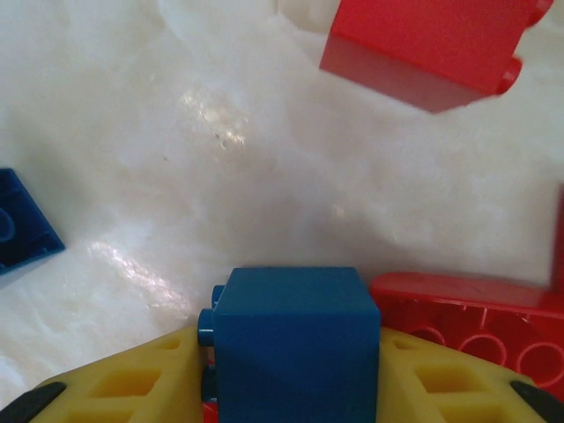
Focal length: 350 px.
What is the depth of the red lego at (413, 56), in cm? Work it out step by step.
True size ≈ 4.4 cm
Edges: (322, 56), (515, 56)
Apparent size = 515 - 322 = 193 px
Distance from the camera = focal length · true size / apparent size = 350 · 4.4 / 193 = 8.0 cm
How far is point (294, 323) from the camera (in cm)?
7.7
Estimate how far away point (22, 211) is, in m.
0.108
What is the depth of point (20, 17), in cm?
10.3
